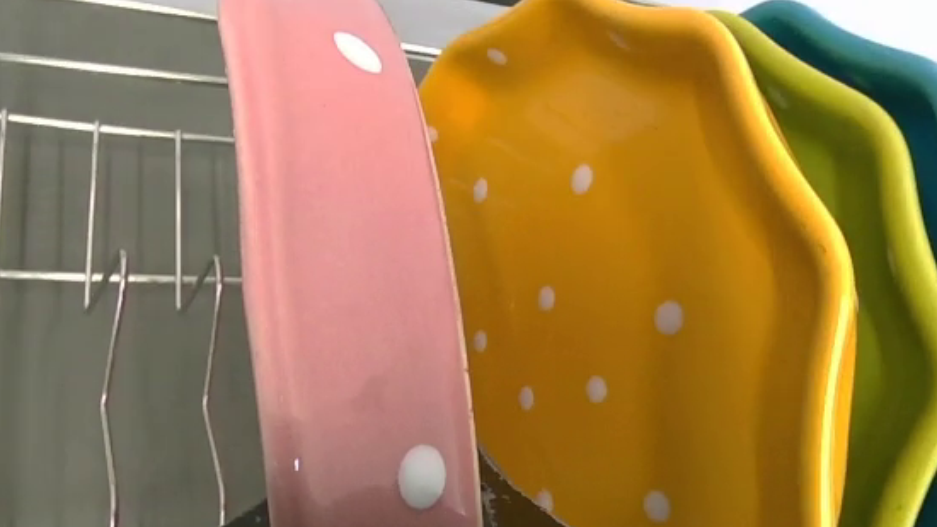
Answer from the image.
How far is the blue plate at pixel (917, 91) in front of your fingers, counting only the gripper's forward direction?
4.3 cm
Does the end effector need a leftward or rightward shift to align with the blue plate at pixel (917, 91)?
Right
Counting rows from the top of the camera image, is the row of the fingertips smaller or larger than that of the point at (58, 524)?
Smaller
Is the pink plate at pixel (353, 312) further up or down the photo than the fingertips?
Up
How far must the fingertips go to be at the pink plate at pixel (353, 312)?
7.5 cm
